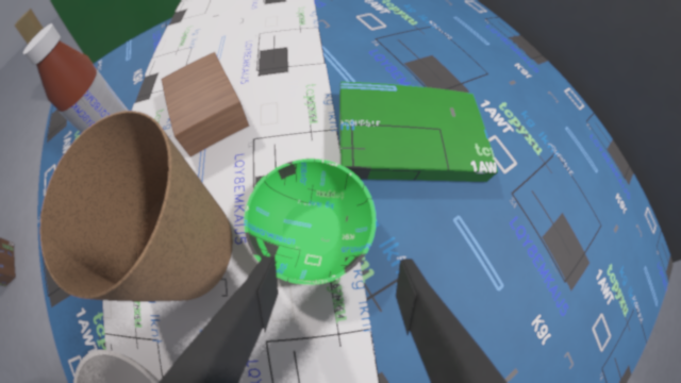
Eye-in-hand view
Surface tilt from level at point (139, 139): 88°
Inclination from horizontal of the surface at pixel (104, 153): 88°
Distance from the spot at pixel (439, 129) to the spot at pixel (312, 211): 4.9 in
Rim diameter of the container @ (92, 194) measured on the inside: 3.8 in
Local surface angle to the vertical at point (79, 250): 2°
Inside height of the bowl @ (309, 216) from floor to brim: 1.1 in
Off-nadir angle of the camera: 23°
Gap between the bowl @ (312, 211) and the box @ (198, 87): 2.7 in
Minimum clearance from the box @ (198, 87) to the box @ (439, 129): 3.2 in
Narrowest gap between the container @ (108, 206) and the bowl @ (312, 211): 0.6 in
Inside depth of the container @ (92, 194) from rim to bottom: 3.8 in
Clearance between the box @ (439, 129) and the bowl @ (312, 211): 0.2 in
